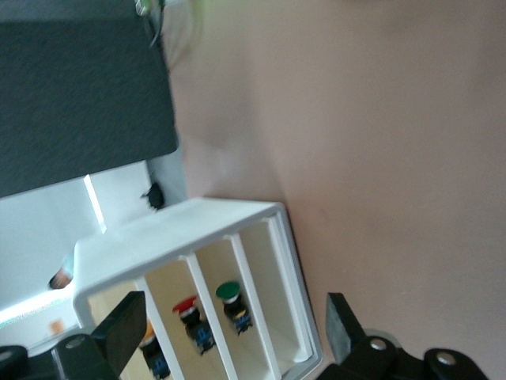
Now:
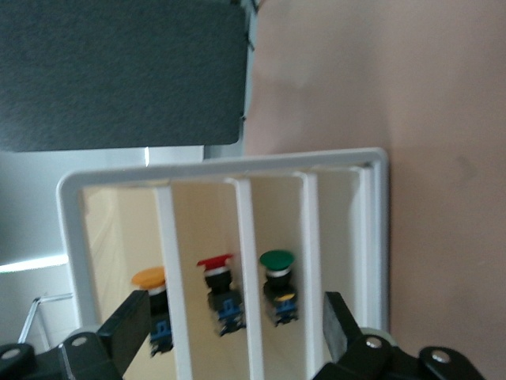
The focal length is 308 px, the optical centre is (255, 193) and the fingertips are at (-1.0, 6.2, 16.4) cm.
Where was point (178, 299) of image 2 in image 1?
[165, 340]
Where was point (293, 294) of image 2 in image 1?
[245, 310]
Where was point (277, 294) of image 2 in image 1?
[234, 313]
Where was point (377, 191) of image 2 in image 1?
[282, 229]
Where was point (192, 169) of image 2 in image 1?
[156, 261]
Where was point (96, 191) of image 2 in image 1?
[96, 296]
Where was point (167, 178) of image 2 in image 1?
[140, 272]
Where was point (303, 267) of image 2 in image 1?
[246, 292]
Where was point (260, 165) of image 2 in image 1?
[199, 241]
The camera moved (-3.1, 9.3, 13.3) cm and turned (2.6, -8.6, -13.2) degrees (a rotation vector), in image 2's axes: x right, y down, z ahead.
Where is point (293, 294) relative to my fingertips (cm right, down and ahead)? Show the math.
Same point in image 1: (245, 310)
Lens distortion: small
Without the rotation = (245, 310) rotated by (-2.6, 8.6, 13.2) degrees = (263, 326)
Parallax in y = 326 - 294 = 32 px
Pixels from centre = 326 - 193 = 133 px
Depth = (focal length · move down - pixels from centre · move ahead) / parallax = (308 · 9.3 - 133 · 13.3) / 32 = (2864.4 - 1768.9) / 32 = 1095.5 / 32 = 34.2 cm
Right of the camera ≈ 4.3 cm
Down from the camera ≈ 11.3 cm
Offset = (right, down, depth) - fingertips = (4.3, 11.3, 34.2) - (-1.0, 6.2, 16.4) = (5.3, 5.1, 17.8) cm
Between the fingers? no
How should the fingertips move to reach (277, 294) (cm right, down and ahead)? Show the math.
Same point in image 1: (234, 313)
Lens distortion: small
Without the rotation = (234, 313) rotated by (-2.6, 8.6, 13.2) degrees = (251, 326)
Parallax in y = 326 - 294 = 32 px
Pixels from centre = 326 - 193 = 133 px
Depth = (focal length · move down - pixels from centre · move ahead) / parallax = (308 · 9.3 - 133 · 13.3) / 32 = (2864.4 - 1768.9) / 32 = 1095.5 / 32 = 34.2 cm
Right of the camera = (x - centre x) · depth / focal length = (277 - 255) · 34.2 / 308 = 2.4 cm
Down from the camera = (y - centre y) · depth / focal length = (294 - 193) · 34.2 / 308 = 11.2 cm
Offset = (right, down, depth) - fingertips = (2.4, 11.2, 34.2) - (-1.0, 6.2, 16.4) = (3.4, 5.0, 17.8) cm
Between the fingers? no
